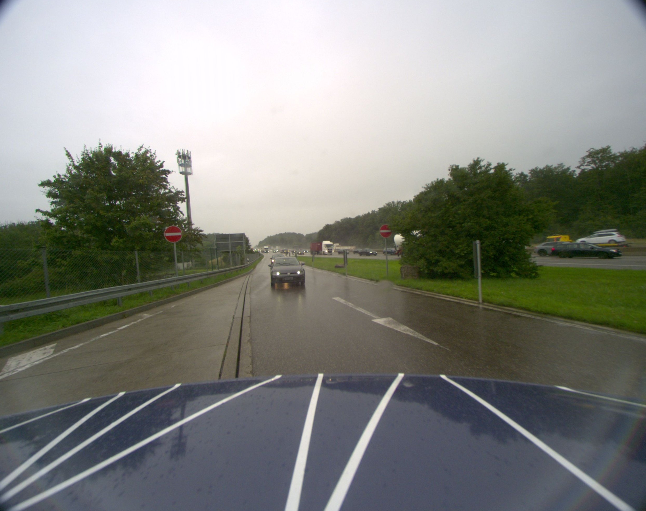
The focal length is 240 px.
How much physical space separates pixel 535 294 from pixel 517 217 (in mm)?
4375

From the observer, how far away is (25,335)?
197 inches

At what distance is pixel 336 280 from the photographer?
45.5 feet

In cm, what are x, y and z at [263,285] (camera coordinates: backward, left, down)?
(-1331, 332, 169)

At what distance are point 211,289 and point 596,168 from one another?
103 meters

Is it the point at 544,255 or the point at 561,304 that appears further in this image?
the point at 544,255

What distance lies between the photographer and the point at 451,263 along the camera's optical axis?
34.6 feet

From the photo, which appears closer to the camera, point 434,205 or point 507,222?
point 507,222

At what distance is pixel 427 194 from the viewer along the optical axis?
428 inches

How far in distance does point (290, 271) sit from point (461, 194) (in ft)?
27.6

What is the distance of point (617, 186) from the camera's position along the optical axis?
69.8 metres

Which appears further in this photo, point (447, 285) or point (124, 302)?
point (447, 285)

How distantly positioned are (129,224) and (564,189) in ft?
367

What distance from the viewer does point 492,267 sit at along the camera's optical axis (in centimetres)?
1031

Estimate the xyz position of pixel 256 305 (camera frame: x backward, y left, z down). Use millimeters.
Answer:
(-8021, 2235, 1695)

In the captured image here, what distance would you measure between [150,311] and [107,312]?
103 cm

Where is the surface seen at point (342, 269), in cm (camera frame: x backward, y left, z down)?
(-1978, -162, 115)

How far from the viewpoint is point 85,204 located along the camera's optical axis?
1377 cm

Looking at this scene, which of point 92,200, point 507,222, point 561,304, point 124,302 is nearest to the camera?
point 561,304

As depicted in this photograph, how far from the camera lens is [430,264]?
1177 cm

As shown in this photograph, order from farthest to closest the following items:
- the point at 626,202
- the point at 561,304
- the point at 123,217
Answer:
the point at 626,202, the point at 123,217, the point at 561,304

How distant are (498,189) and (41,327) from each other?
1489cm

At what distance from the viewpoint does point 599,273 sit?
41.6 ft
